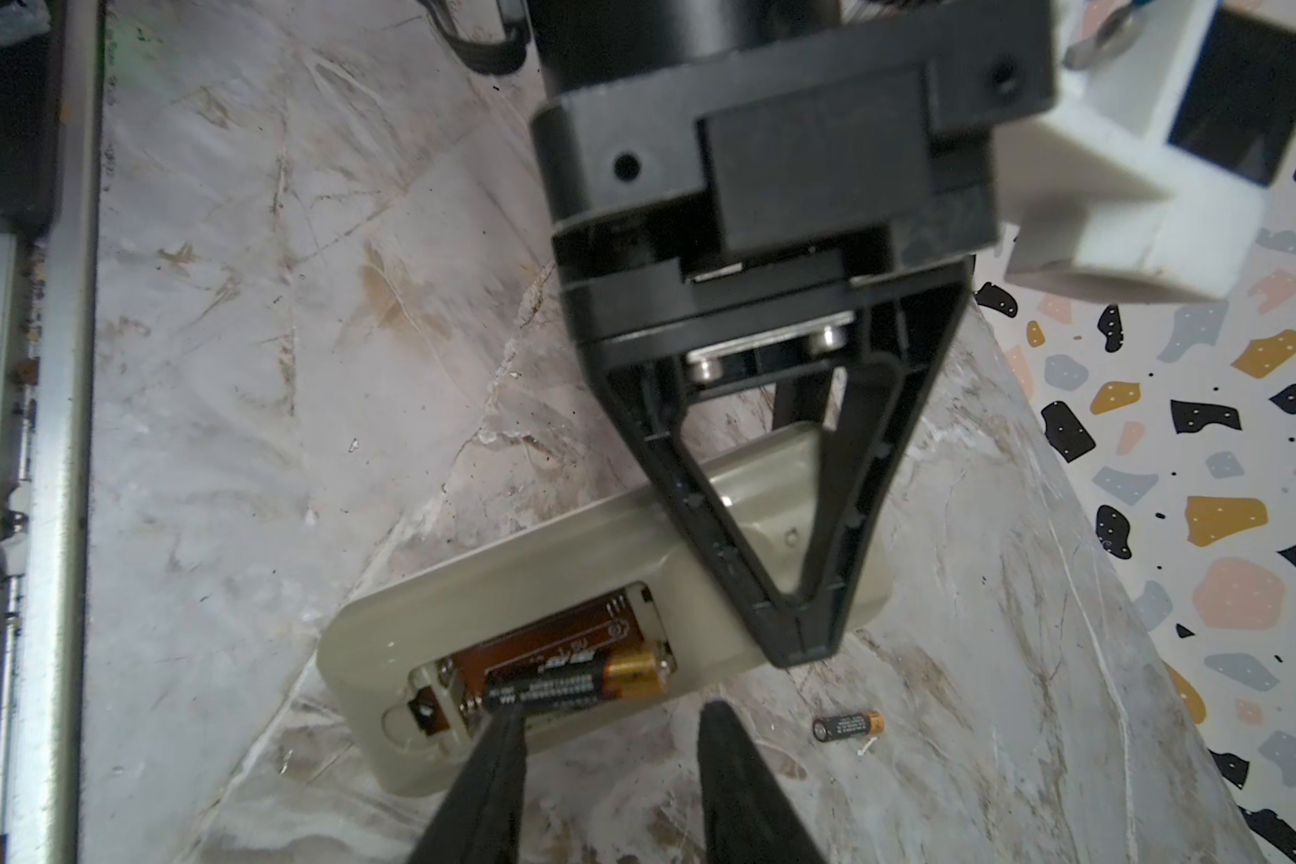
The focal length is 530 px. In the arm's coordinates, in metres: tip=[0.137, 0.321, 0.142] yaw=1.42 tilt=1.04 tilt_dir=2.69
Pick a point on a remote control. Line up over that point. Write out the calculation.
Remote control: at (525, 566)
Spot straight below the gripper: (546, 734)
Offset right in the image ≈ -0.012 m
Offset up in the image ≈ 0.031 m
Image right, in the arm's axes = (cos(yaw), sin(yaw)) = (cos(1.42), sin(1.42)) = (0.150, 0.989)
Image up, in the arm's axes = (-sin(yaw), cos(yaw)) = (-0.989, 0.150)
Move = offset right × image right + offset up × image up = -0.012 × (0.150, 0.989) + 0.031 × (-0.989, 0.150) = (-0.032, -0.007) m
Goal = tip + move = (0.137, 0.321) + (-0.032, -0.007) = (0.105, 0.314) m
Distance to move = √((-0.032)² + (-0.007)²) = 0.033 m
Lined up to begin with (within 0.02 m)? 0.033 ≥ 0.02, so no
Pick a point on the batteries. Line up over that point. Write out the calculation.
Batteries: at (574, 680)
Spot straight below the gripper: (546, 734)
Offset right in the image ≈ 0.002 m
Offset up in the image ≈ 0.010 m
Image right, in the arm's axes = (cos(yaw), sin(yaw)) = (cos(1.42), sin(1.42)) = (0.150, 0.989)
Image up, in the arm's axes = (-sin(yaw), cos(yaw)) = (-0.989, 0.150)
Move = offset right × image right + offset up × image up = 0.002 × (0.150, 0.989) + 0.010 × (-0.989, 0.150) = (-0.010, 0.003) m
Goal = tip + move = (0.137, 0.321) + (-0.010, 0.003) = (0.127, 0.324) m
Distance to move = √((-0.010)² + 0.003²) = 0.010 m
Lined up to begin with (within 0.02 m)? 0.010 < 0.02, so yes
